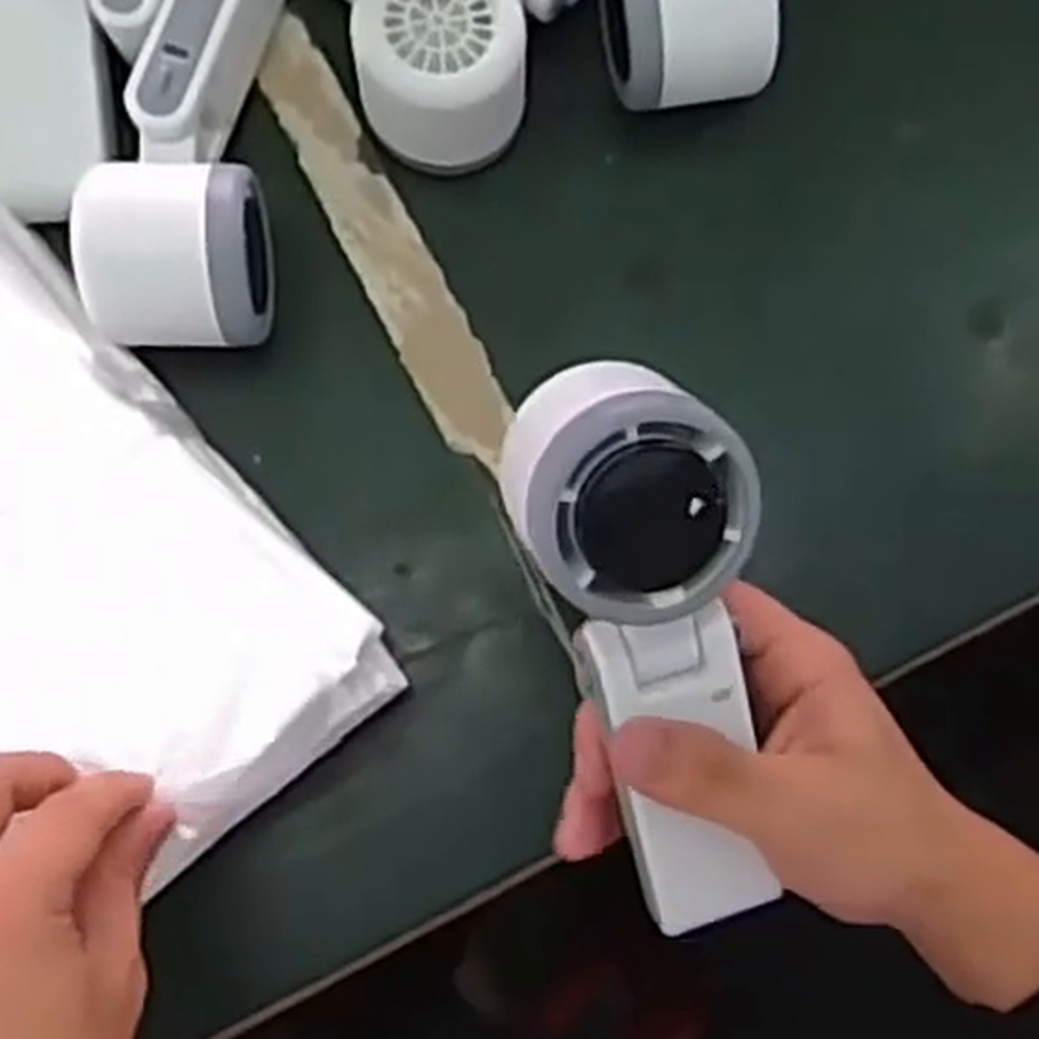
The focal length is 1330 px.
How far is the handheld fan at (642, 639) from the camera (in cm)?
36.9
